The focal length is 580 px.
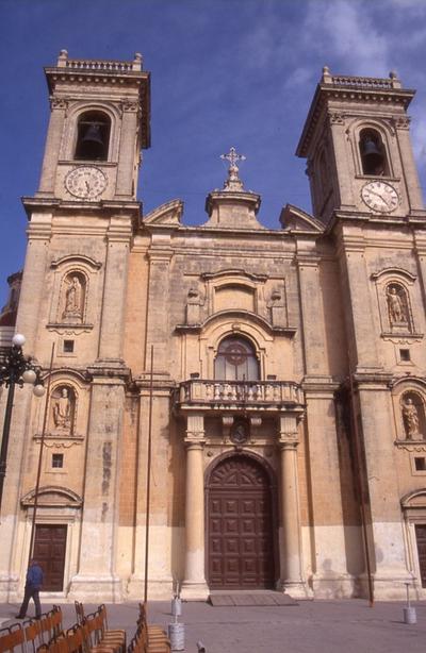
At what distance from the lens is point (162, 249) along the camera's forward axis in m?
23.4

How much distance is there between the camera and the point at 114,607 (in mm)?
16141

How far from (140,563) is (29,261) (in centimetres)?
1158

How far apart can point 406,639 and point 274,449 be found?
9924 mm

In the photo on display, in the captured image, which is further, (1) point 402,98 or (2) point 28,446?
(1) point 402,98

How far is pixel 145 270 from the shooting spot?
915 inches

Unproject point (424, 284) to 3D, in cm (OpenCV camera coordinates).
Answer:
(848, -169, 2331)

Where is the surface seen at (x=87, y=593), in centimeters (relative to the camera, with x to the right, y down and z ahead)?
(-367, 786, 1706)

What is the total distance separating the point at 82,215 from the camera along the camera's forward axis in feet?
76.5

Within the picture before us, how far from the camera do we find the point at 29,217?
76.1 feet

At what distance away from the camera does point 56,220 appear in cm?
2320

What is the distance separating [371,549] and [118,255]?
13716 millimetres

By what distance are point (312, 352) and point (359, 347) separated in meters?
1.79

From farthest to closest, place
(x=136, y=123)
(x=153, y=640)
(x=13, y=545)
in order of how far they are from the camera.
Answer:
(x=136, y=123) → (x=13, y=545) → (x=153, y=640)

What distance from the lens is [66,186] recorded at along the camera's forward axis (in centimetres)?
2419

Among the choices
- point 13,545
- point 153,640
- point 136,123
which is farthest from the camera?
point 136,123

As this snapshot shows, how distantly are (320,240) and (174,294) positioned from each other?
673 cm

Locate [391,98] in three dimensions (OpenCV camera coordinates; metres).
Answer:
(8.48, -10.86, 27.62)

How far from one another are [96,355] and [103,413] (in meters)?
2.35

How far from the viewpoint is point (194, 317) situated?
22438 mm

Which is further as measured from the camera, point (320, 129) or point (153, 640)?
point (320, 129)

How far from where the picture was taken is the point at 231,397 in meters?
20.2
